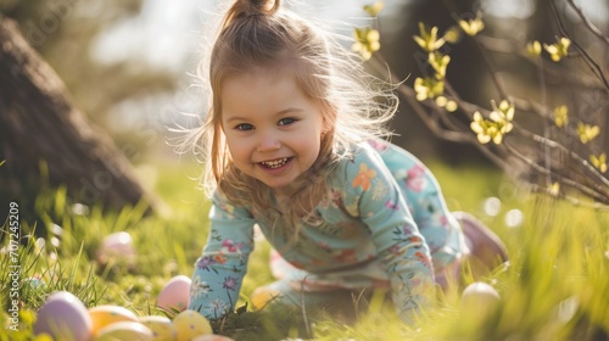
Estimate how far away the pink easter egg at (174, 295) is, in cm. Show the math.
Endpoints: (178, 275), (178, 311)
Actual span ≈ 11.8 cm
Apparent span = 311 - 275 = 36 px
Focal length ≈ 760 px
Distance = focal length * actual span / apparent span = 760 * 11.8 / 36 = 249.1 cm
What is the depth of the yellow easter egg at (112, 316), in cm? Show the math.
Endpoints: (93, 331), (136, 317)
Actual span ≈ 10.7 cm
Apparent span = sqrt((136 - 93)^2 + (331 - 317)^2) = 45 px
Distance = focal length * actual span / apparent span = 760 * 10.7 / 45 = 180.7 cm
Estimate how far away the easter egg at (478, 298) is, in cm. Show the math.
Endpoints: (461, 297), (500, 297)
Actual span ≈ 8.6 cm
Apparent span = 500 - 461 = 39 px
Distance = focal length * actual span / apparent span = 760 * 8.6 / 39 = 167.6 cm
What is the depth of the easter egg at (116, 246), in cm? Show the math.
Endpoints: (97, 253), (135, 253)
Actual span ≈ 16.3 cm
Apparent span = 135 - 97 = 38 px
Distance = focal length * actual span / apparent span = 760 * 16.3 / 38 = 326.0 cm
